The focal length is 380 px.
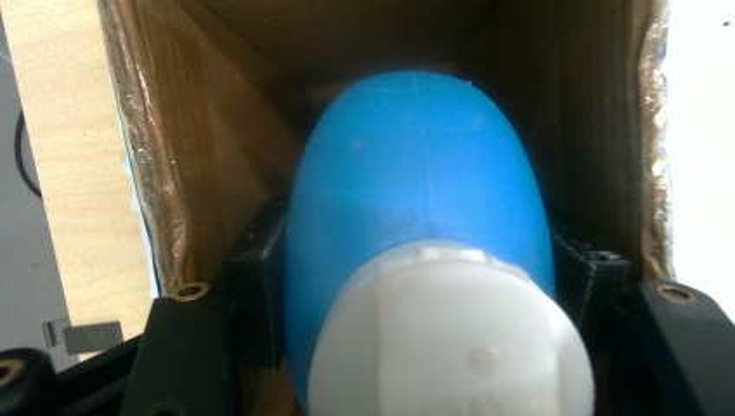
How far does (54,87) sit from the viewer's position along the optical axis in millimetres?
263

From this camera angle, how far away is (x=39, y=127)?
0.267 metres

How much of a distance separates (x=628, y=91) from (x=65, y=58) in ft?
1.090

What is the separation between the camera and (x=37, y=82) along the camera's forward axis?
0.264 meters

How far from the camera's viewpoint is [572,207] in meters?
0.080

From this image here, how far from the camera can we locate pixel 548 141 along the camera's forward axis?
0.086 meters

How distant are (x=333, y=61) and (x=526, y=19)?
0.091 metres

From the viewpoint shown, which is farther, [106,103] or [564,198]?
[106,103]

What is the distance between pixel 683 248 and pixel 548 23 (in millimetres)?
207

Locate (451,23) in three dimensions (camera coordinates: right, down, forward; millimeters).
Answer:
(32, -72, 145)

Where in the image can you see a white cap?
(451, 338)

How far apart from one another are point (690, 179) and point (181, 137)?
27.0cm

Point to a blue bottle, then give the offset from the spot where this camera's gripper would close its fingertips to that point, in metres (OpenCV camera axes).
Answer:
[420,208], offset (0.000, -0.007, -0.041)

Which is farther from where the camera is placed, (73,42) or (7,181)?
(7,181)

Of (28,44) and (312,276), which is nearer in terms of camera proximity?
(312,276)

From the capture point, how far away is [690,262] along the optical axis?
0.225 metres

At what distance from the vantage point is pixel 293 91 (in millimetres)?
190

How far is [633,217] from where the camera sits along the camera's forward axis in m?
0.072

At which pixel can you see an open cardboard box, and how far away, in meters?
[174, 148], 0.082 meters

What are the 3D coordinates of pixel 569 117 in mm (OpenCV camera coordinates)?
(49, -22, 90)
